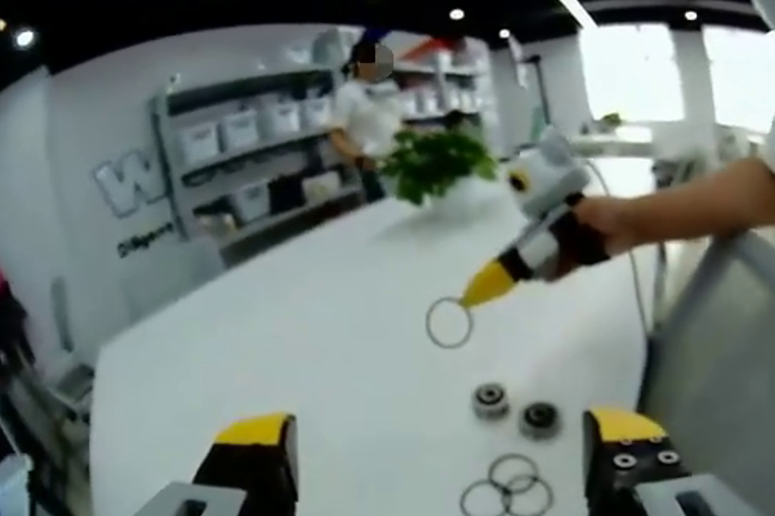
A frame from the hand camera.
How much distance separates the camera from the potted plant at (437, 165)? 89.7 cm.
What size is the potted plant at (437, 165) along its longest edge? 34.8 cm.
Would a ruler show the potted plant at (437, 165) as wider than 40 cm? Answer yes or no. No.
